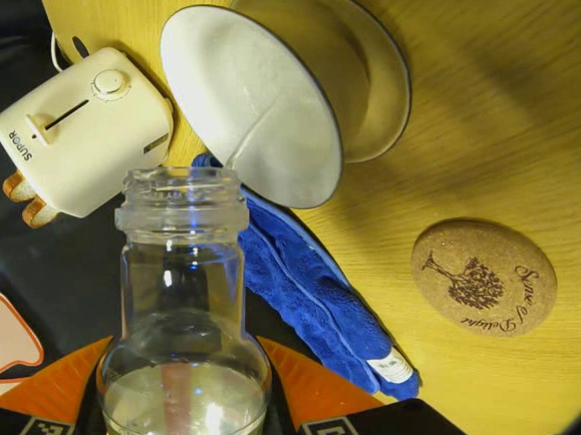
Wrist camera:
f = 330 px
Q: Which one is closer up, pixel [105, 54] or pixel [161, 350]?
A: Pixel [161, 350]
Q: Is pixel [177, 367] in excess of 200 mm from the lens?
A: No
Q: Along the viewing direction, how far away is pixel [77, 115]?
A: 244 mm
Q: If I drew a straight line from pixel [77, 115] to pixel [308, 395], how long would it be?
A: 315 mm
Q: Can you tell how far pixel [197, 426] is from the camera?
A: 74 mm
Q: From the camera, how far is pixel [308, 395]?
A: 91 mm
